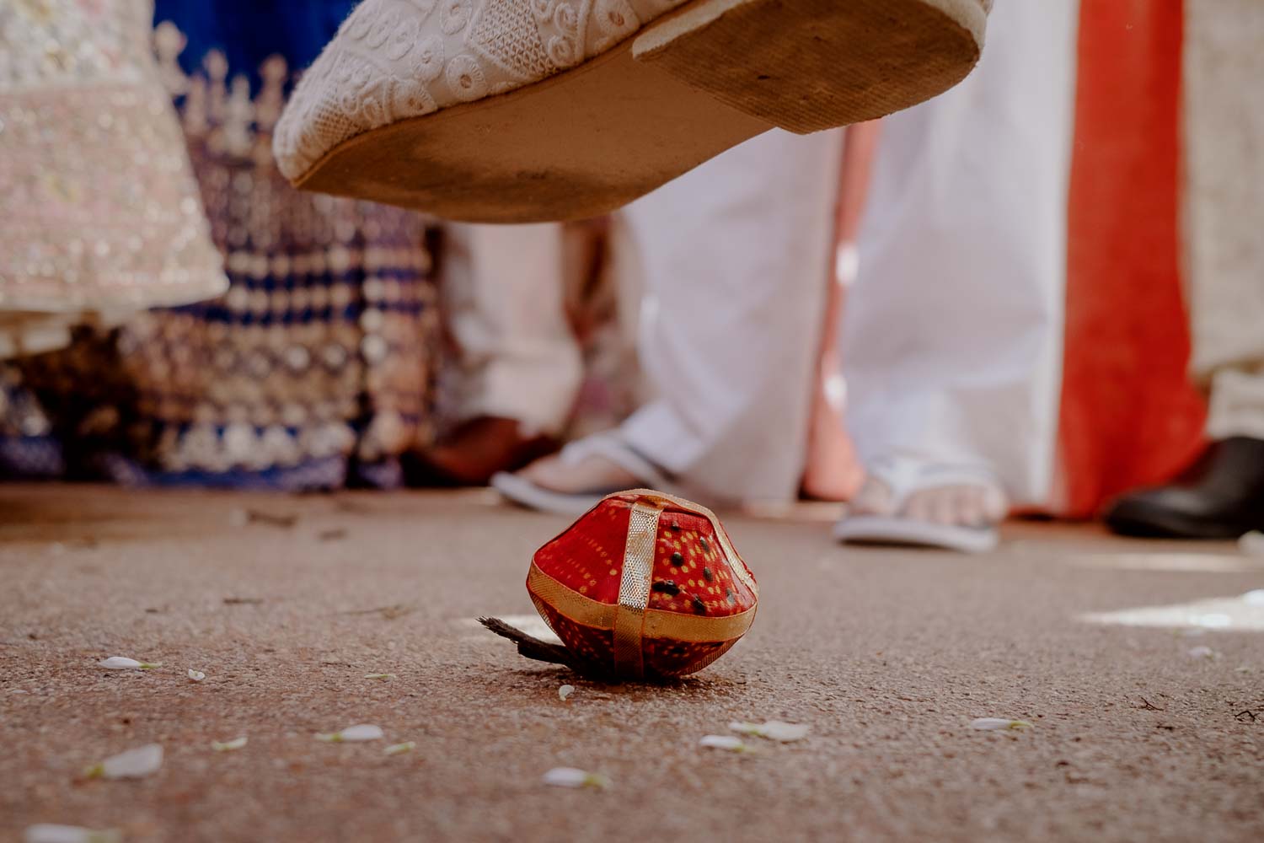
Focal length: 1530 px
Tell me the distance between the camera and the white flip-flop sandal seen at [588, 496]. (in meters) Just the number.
1.36

